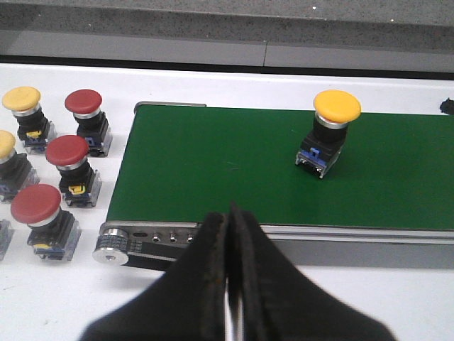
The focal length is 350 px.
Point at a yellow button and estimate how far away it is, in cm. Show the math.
Position in the image: (338, 106)
Edge pixels: (314, 106), (360, 106)
Size in the image = 360 - 314 = 46 px
True size ≈ 3.6 cm
Depth = focal length × true size / size in the image = 350 × 3.6 / 46 = 27.4 cm
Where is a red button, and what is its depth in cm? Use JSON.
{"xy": [37, 202], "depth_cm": 29.1}
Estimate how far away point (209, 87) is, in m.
0.525
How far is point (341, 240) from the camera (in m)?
0.302
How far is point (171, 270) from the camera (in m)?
0.079
